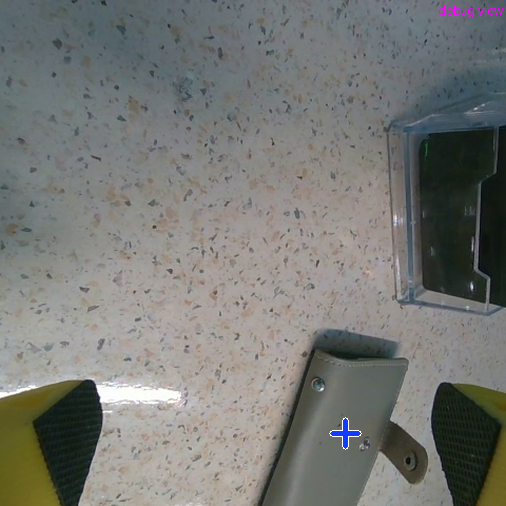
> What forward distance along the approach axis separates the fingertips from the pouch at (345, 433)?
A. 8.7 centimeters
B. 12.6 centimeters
A
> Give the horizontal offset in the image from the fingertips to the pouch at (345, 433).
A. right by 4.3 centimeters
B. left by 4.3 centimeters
A
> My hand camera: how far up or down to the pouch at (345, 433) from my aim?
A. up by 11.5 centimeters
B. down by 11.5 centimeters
B
